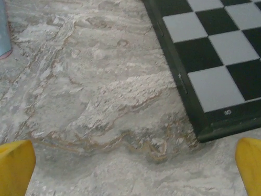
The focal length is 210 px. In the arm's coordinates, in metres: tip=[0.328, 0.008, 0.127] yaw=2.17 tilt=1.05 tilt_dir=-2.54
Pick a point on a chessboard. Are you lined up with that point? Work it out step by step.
Chessboard: pixel (227, 24)
Spot straight below the gripper: (136, 181)
Gap right in the picture ≈ 0.108 m
Gap up in the picture ≈ 0.153 m
Picture right, in the arm's axes = (cos(yaw), sin(yaw)) = (cos(2.17), sin(2.17)) = (-0.564, 0.826)
Picture up, in the arm's axes = (-sin(yaw), cos(yaw)) = (-0.826, -0.564)
Move = gap right × picture right + gap up × picture up = 0.108 × (-0.564, 0.826) + 0.153 × (-0.826, -0.564) = (-0.187, 0.003) m
Target = tip + move = (0.328, 0.008) + (-0.187, 0.003) = (0.141, 0.011) m
Distance to move = √((-0.187)² + 0.003²) = 0.187 m
Lined up (within 0.02 m)? 0.187 ≥ 0.02, so no
